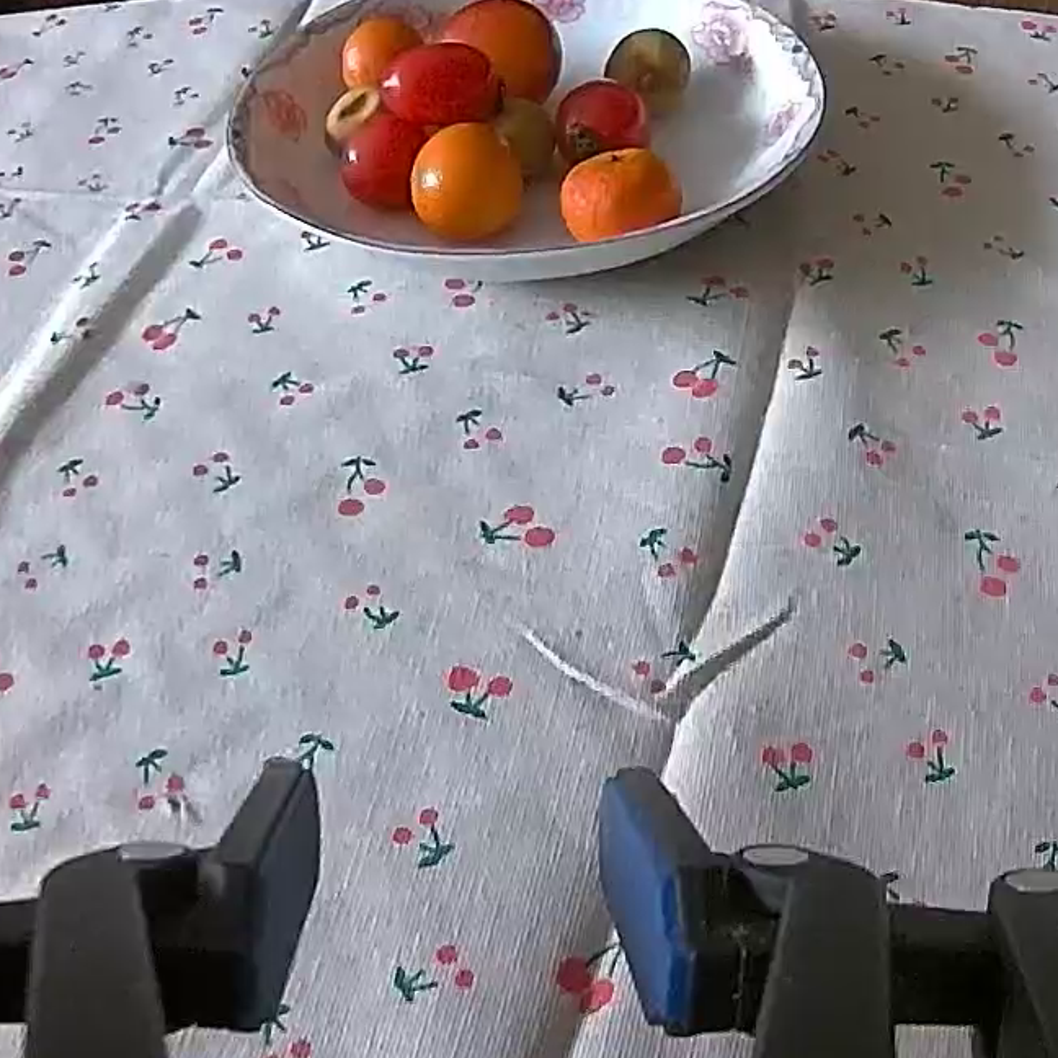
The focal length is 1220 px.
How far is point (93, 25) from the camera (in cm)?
48.7
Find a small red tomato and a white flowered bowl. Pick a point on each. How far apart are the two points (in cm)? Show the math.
Small red tomato: at (438, 84), depth ≈ 33.4 cm
White flowered bowl: at (746, 120), depth ≈ 35.9 cm
Difference across the image ≈ 9.6 cm
Depth difference = 35.9 - 33.4 = 2.5 cm
Distance = √(difference across the image² + depth difference²) = √(9.6² + 2.5²) = 9.9 cm
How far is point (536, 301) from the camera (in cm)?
33.3
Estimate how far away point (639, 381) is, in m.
0.307
